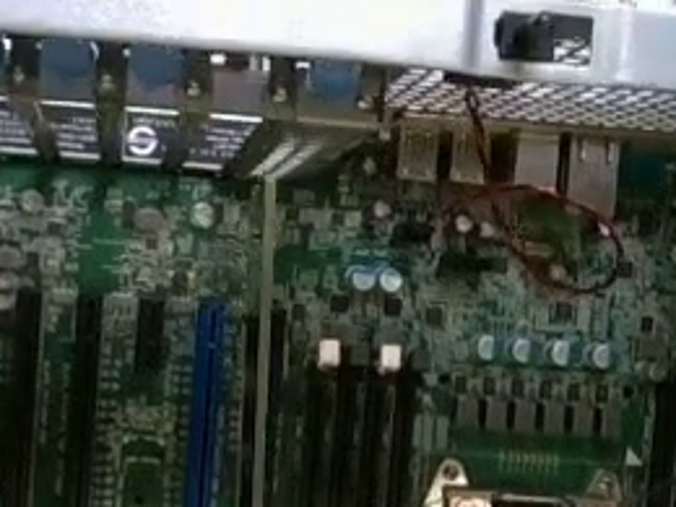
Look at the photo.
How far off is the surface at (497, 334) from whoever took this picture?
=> The depth of the surface at (497, 334) is 373 millimeters.
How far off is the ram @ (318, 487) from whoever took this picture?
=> The depth of the ram @ (318, 487) is 356 millimeters.
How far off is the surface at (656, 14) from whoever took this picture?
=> The depth of the surface at (656, 14) is 225 millimeters.
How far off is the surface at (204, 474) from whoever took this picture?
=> The depth of the surface at (204, 474) is 338 millimeters.
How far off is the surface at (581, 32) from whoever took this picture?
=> The depth of the surface at (581, 32) is 222 millimeters.
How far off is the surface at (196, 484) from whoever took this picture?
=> The depth of the surface at (196, 484) is 339 millimeters.
